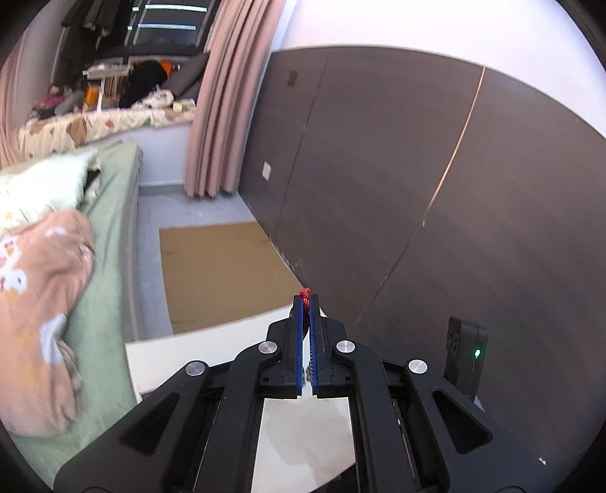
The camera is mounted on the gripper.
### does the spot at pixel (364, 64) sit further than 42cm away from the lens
yes

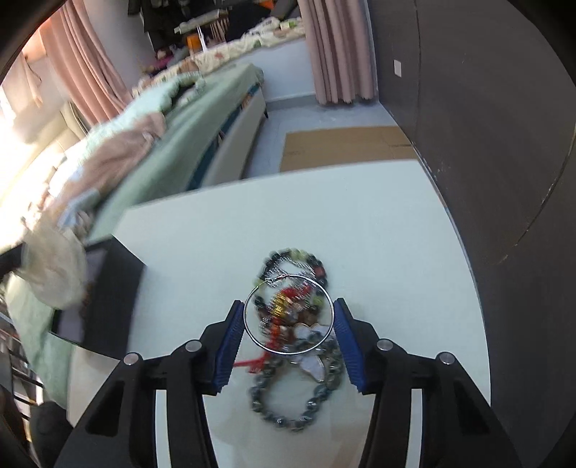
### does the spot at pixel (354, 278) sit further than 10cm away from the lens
yes

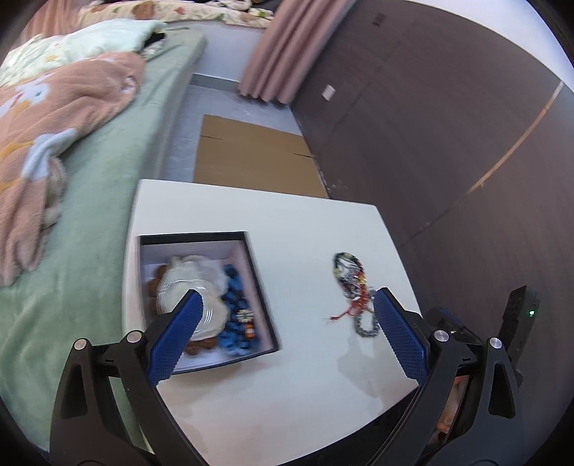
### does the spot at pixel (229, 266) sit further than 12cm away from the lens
yes

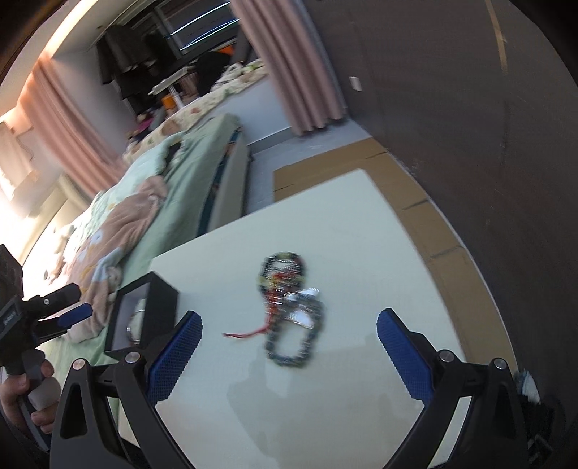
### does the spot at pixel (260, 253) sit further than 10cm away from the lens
yes

